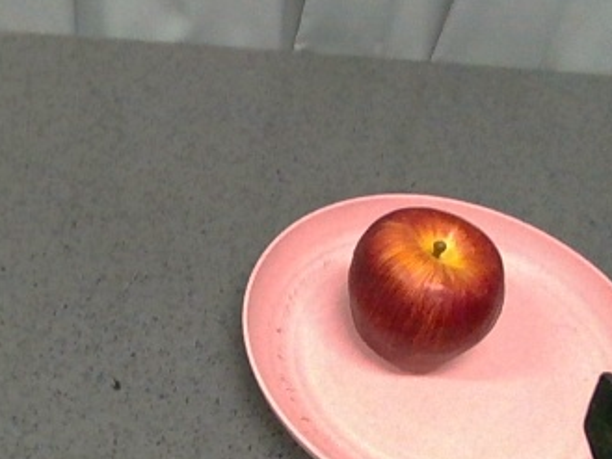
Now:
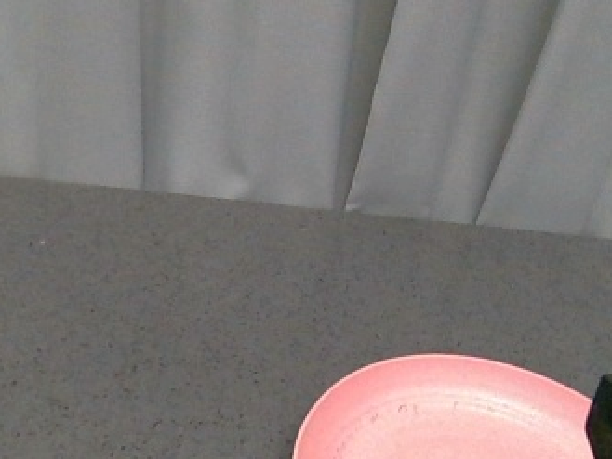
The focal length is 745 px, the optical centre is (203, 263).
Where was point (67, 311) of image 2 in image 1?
out of view
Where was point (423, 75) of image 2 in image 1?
out of view
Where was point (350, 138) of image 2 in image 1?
out of view
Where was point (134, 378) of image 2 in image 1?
[75, 234]
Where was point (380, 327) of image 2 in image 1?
[332, 171]
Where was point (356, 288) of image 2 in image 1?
[306, 132]
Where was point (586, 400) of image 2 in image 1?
[542, 234]
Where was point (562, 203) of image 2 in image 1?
[520, 34]
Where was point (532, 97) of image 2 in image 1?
out of view
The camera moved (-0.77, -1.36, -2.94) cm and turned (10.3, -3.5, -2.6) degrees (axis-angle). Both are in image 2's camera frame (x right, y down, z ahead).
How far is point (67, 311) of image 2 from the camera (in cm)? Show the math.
Same point in image 1: out of view, so can't triangulate
Estimated depth: about 57.2 cm
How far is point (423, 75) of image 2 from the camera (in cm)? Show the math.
Same point in image 1: out of view, so can't triangulate
Estimated depth: about 63.9 cm
